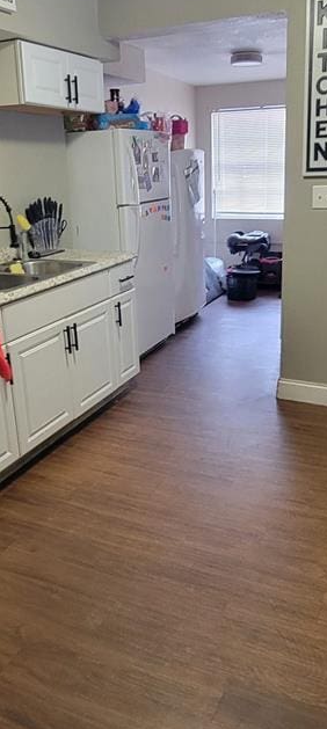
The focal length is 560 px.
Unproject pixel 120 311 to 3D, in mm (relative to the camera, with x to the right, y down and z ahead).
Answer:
(-256, -321, 3279)

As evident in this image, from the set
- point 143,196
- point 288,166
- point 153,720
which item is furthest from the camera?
point 143,196

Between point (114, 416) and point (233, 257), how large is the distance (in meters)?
4.12

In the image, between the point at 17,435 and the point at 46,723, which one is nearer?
the point at 46,723

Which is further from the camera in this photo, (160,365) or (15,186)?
(160,365)

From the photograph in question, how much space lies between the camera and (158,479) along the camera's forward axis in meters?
2.64

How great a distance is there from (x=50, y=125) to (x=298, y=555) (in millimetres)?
2901

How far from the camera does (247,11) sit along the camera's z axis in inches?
113

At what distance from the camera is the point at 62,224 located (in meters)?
3.64

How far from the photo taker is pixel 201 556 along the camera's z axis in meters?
2.13

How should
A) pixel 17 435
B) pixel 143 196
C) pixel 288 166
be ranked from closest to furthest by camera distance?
pixel 17 435 < pixel 288 166 < pixel 143 196

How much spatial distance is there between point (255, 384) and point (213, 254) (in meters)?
3.93

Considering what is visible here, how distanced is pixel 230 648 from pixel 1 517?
112cm

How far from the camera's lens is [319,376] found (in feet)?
11.0

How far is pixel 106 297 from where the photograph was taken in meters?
3.13

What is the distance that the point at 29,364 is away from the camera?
2.56 m

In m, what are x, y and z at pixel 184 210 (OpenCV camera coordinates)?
(0.18, -1.32, 4.71)

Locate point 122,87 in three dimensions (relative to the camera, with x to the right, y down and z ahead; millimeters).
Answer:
(-374, -2522, 4944)

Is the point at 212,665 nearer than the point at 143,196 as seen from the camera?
Yes

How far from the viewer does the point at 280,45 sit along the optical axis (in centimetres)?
461

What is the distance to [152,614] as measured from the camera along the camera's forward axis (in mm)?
1871

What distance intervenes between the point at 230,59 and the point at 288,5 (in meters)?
2.44

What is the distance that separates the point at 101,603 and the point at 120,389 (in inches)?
68.5
